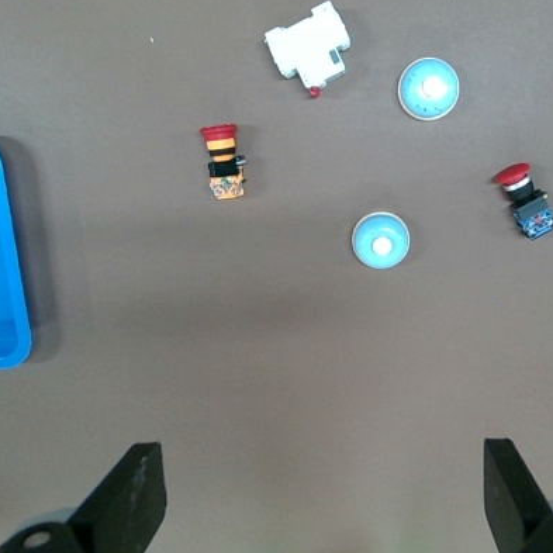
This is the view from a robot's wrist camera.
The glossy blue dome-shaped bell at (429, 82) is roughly 62mm across.
